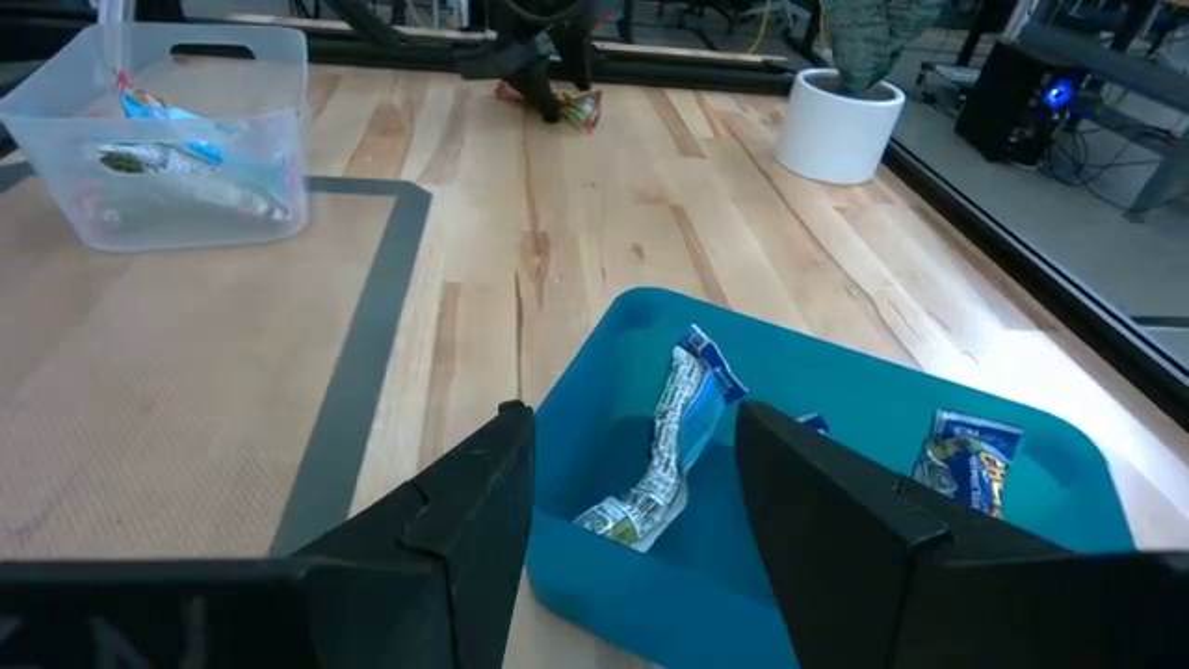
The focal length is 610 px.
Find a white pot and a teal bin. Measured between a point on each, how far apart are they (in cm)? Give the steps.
White pot: pixel (836, 132), depth ≈ 51.4 cm
Teal bin: pixel (675, 601), depth ≈ 17.5 cm
Difference across the image ≈ 31.1 cm
Depth difference = 51.4 - 17.5 = 33.9 cm
Distance = sqrt(difference across the image^2 + depth difference^2) = sqrt(31.1^2 + 33.9^2) = 46.0 cm
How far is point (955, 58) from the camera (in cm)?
387.8
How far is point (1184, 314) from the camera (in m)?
2.093
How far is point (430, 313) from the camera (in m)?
0.341
